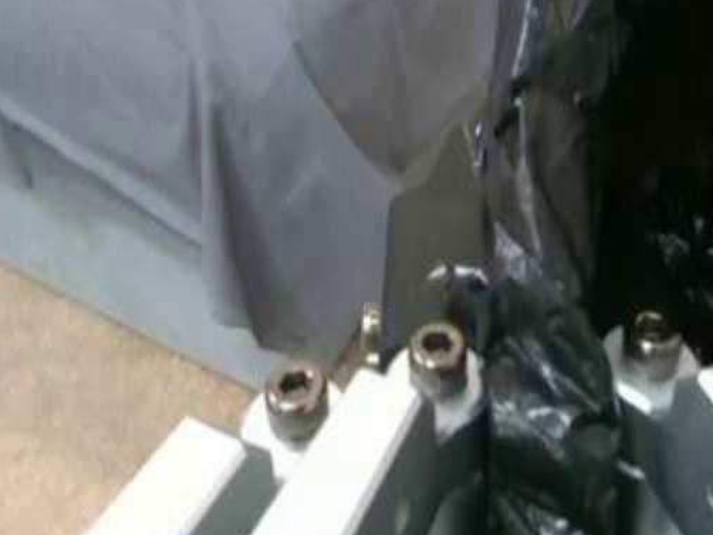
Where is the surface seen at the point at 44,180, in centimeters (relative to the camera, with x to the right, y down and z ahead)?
(-24.7, -5.3, 57.9)

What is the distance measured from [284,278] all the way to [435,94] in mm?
193

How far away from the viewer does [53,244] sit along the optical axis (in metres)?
0.72

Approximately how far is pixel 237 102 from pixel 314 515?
1.246ft

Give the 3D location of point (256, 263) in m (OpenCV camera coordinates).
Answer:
(-0.065, -0.002, 0.480)

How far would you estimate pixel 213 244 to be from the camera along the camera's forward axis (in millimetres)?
462

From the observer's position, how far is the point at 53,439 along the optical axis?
69.2 centimetres

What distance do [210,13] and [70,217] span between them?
0.28 meters

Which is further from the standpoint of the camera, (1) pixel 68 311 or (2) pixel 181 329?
(1) pixel 68 311

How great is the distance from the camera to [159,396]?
0.69 meters

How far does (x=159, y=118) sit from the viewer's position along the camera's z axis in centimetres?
46.0

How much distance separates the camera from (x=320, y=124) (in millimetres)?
454

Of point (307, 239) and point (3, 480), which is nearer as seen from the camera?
point (307, 239)

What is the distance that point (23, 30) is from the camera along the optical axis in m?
0.52

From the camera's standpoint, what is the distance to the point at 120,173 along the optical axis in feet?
1.65

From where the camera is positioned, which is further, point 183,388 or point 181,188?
point 183,388

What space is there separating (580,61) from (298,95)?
358 mm

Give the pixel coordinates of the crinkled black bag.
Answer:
(550,406)
